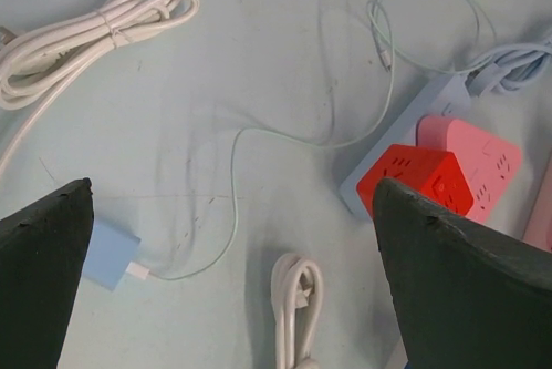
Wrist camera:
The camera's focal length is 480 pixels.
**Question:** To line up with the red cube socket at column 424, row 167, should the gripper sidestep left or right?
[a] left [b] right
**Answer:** [b] right

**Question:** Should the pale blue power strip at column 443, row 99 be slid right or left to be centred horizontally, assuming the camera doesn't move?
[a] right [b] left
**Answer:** [b] left

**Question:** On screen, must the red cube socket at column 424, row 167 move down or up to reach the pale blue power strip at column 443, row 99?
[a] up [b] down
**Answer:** [a] up

